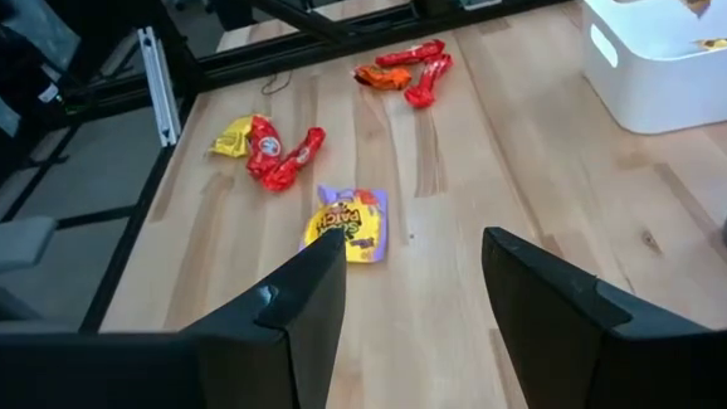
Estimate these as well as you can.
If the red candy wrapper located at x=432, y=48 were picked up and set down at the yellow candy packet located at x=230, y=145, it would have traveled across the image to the left.
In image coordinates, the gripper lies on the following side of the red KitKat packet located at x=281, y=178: right.
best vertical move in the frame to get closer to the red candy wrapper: up
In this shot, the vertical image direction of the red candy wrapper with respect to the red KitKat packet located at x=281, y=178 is up.
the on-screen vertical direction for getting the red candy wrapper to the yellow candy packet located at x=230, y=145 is down
